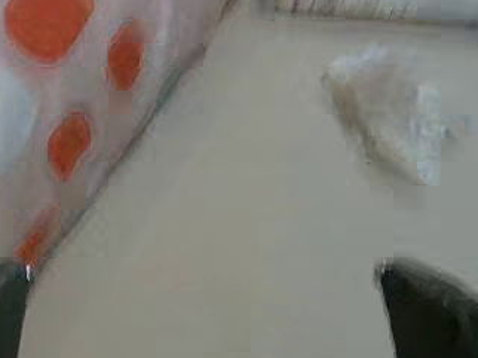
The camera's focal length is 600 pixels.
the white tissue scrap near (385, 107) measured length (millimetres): 64
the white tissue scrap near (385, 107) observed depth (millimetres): 257
